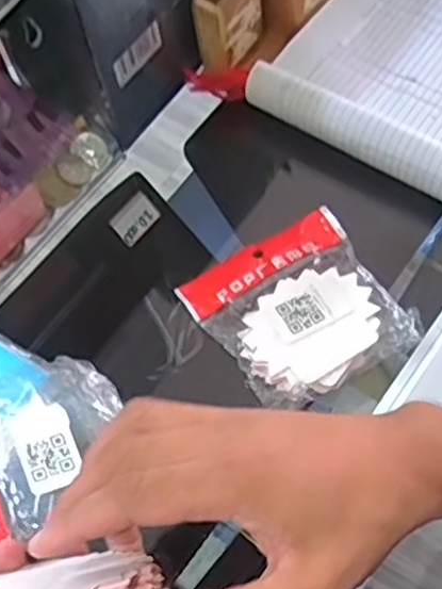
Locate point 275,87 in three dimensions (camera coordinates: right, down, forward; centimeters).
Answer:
(3.9, -13.2, 50.6)

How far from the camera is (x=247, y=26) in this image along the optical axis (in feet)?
1.710

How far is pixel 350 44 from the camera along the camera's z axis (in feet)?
1.778

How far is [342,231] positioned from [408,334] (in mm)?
88

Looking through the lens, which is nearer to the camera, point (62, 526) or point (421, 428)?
point (62, 526)

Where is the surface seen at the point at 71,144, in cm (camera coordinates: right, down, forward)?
(-9.6, -9.2, 50.6)

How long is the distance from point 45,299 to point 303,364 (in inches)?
13.56

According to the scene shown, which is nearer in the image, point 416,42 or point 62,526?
point 62,526

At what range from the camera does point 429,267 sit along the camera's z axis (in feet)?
2.272

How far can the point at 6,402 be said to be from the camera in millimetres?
422

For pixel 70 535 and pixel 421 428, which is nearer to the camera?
pixel 70 535

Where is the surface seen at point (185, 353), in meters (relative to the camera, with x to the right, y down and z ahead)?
(-0.029, 0.052, 0.590)

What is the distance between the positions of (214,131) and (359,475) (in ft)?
1.124

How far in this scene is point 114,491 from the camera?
26.8 cm

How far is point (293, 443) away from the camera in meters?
0.280

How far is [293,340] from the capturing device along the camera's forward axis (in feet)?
1.375

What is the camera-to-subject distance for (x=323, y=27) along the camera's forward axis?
1.784 feet

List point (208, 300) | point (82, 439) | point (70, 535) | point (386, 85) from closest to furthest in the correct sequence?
point (70, 535), point (82, 439), point (208, 300), point (386, 85)

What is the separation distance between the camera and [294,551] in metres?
0.258

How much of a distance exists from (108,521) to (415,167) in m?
0.313

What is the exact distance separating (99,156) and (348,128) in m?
0.168

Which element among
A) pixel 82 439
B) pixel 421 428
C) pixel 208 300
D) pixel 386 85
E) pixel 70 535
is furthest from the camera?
pixel 386 85

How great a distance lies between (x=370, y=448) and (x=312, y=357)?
0.128 metres
